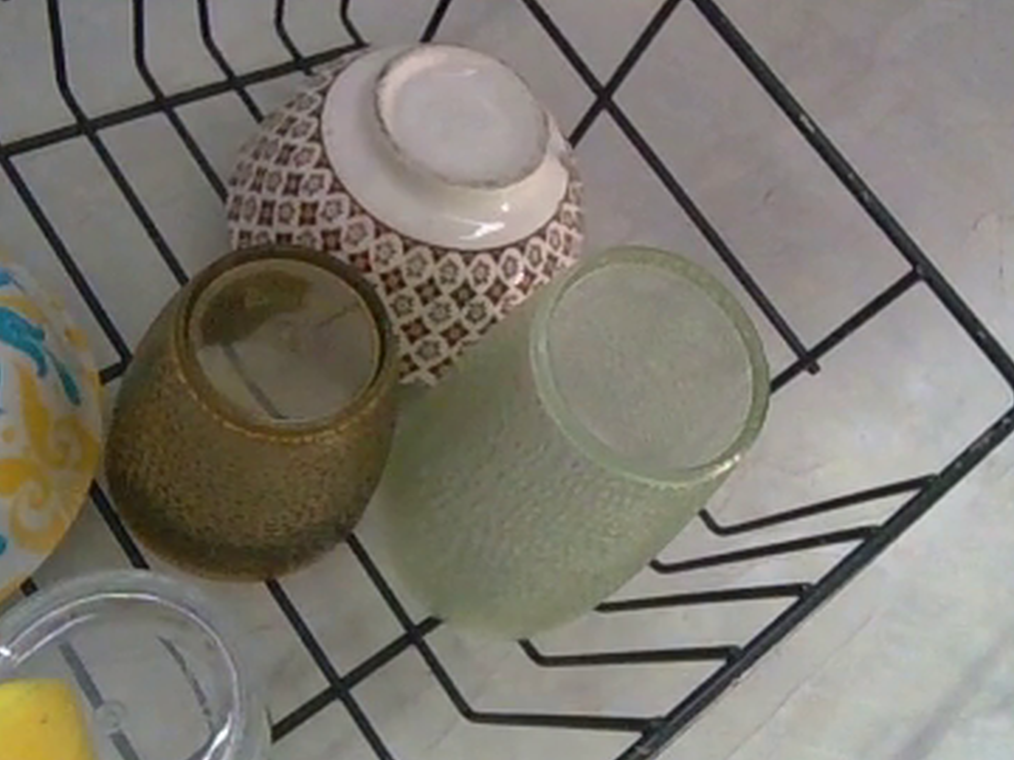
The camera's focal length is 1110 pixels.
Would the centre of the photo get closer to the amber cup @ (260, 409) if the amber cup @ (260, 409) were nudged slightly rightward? Yes.
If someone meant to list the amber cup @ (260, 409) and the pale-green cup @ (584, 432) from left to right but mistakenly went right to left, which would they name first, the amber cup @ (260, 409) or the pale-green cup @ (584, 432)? The pale-green cup.
